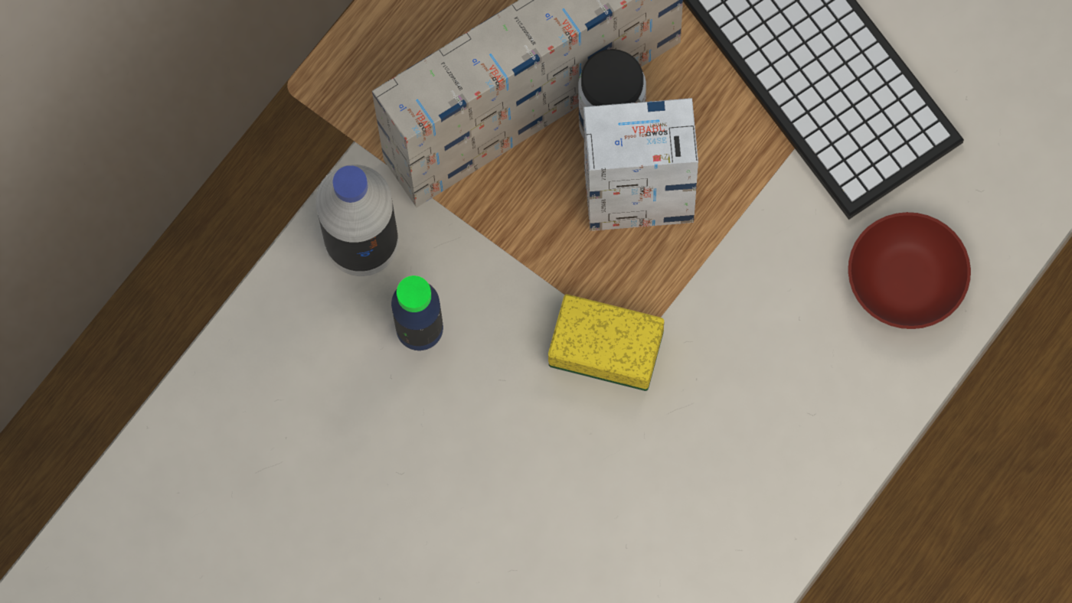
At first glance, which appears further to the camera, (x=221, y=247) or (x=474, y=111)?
(x=221, y=247)

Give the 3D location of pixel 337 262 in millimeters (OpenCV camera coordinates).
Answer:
(-181, -36, 3394)

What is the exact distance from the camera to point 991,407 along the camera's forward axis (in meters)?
4.28

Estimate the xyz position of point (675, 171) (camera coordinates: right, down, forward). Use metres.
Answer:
(0.123, -0.114, 3.279)

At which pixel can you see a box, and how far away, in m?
(640, 164), 3.258 m

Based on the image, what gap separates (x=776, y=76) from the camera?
3.44m

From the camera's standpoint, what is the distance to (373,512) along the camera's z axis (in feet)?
10.98

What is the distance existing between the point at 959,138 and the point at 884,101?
7.6 centimetres

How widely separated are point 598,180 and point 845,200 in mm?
261

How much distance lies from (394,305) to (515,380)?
0.14m

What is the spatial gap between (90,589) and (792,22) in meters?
0.83

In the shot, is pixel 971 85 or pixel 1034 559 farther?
pixel 1034 559

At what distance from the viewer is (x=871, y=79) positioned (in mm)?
3441

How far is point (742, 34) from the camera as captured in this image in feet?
11.34

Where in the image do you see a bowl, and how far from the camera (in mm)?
(909,270), 3400 mm

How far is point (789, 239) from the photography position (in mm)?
3415

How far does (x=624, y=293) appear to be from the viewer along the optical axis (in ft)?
11.16

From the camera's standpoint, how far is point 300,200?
14.335ft
